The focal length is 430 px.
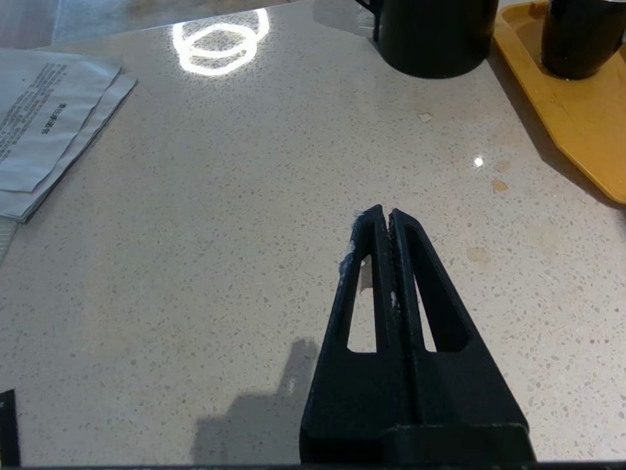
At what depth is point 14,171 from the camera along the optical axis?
46.4 centimetres

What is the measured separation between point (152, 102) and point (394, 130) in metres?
0.281

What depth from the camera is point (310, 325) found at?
343 mm

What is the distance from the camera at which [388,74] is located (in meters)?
0.483

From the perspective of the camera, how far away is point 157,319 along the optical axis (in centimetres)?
36.3

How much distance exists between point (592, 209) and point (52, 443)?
481 millimetres

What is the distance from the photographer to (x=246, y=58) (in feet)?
1.723

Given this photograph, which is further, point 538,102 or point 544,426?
point 538,102

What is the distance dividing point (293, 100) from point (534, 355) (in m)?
0.353

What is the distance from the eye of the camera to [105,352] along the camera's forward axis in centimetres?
35.3

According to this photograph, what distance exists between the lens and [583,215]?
362 mm

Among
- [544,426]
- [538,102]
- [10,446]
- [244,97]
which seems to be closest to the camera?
[544,426]

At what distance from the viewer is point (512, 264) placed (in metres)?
0.348

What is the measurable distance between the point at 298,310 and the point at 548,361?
0.199 meters

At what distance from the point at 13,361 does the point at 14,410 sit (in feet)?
0.134

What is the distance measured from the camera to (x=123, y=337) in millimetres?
359

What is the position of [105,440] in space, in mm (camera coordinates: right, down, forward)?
(-150, 150, 318)

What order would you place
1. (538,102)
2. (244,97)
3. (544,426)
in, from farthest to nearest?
(244,97)
(538,102)
(544,426)

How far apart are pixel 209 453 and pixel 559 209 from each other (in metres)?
0.354

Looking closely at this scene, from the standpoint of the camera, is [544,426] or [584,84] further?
[584,84]

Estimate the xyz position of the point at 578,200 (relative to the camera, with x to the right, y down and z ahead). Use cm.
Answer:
(24.6, -3.2, 37.1)

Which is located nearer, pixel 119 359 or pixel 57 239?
pixel 119 359

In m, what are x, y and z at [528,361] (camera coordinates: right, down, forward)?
(0.165, 0.097, 0.308)
